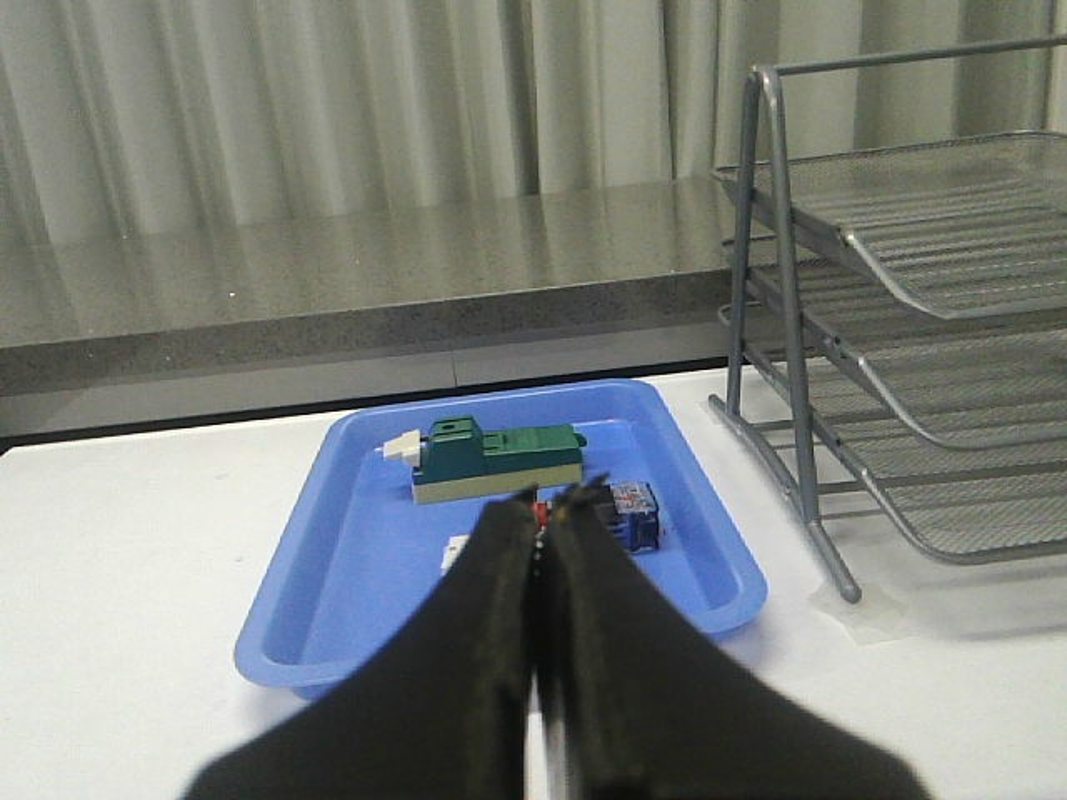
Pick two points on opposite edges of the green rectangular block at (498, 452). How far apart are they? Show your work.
Real span ≈ 11.5 cm
Opposite edges: (419, 463), (583, 442)
Span in the image = √((583 − 419)² + (463 − 442)²) = 165 px
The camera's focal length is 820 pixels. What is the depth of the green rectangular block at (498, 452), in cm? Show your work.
Distance = focal length × real span ÷ span in the image = 820 × 11.5 ÷ 165 = 57.2 cm
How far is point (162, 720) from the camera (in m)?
0.404
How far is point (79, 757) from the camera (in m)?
0.386
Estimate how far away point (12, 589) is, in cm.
53.2
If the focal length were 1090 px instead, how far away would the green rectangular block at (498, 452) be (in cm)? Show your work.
Distance = focal length × real span ÷ span in the image = 1090 × 11.5 ÷ 165 = 76.0 cm
